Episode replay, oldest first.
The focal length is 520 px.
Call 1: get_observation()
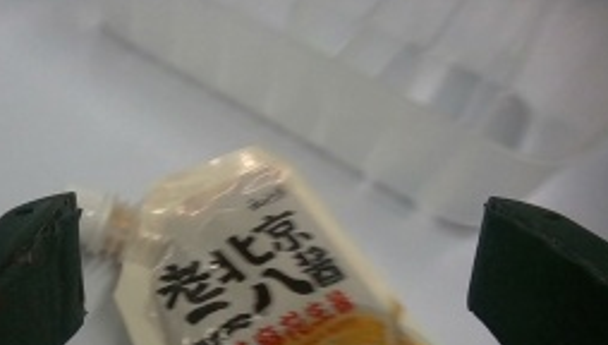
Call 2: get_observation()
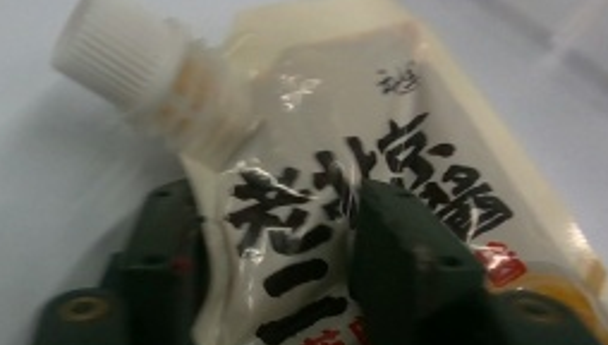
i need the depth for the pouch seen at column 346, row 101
Around 0.105 meters.

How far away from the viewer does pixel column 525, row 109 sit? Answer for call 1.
Close to 0.307 meters.

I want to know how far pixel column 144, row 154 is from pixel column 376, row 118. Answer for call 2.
I'd say 0.051 meters.

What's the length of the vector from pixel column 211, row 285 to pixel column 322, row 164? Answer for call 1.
About 0.089 meters.

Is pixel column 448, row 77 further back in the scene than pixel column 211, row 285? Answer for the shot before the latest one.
yes

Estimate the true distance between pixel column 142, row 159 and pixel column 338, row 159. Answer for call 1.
roughly 0.084 meters

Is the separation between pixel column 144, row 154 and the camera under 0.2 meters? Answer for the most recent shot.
yes

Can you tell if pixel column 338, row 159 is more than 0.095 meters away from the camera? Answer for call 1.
yes

